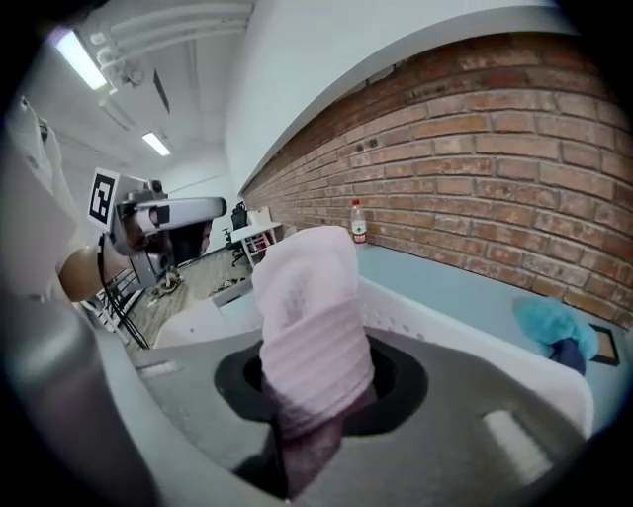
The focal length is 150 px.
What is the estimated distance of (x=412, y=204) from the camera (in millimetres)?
475

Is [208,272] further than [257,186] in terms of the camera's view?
Yes

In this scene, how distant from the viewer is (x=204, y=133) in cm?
257.7

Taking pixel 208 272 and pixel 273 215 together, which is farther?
pixel 208 272

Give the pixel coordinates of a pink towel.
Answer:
(307, 316)

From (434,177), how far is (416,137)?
0.143 meters

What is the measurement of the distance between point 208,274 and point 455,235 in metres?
3.517

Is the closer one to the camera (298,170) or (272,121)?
(272,121)

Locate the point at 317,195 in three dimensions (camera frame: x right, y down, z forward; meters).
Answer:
(-0.005, -0.345, 0.944)

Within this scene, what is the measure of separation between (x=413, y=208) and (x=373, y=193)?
186mm

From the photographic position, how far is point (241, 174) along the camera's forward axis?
7.098 feet

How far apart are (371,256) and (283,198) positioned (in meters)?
1.155

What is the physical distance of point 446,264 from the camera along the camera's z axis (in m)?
0.438

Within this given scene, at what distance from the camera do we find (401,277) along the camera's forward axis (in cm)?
46.5

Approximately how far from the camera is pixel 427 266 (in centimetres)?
46.8

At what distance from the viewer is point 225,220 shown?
144.61 inches

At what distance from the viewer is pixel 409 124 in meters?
0.354

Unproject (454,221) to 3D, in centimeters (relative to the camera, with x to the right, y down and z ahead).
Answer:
(42.9, -8.5, 37.2)
